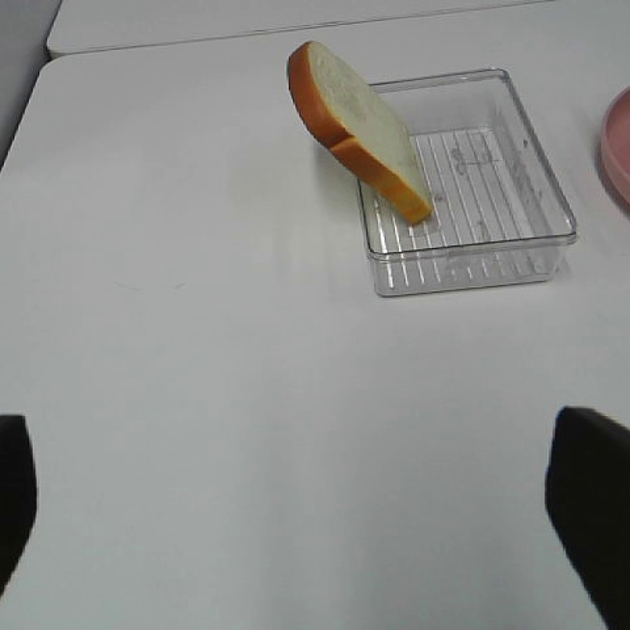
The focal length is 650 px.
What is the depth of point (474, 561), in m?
0.333
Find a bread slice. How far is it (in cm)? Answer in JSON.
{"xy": [343, 112], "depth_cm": 43.3}
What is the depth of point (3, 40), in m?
0.631
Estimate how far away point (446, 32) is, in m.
0.654
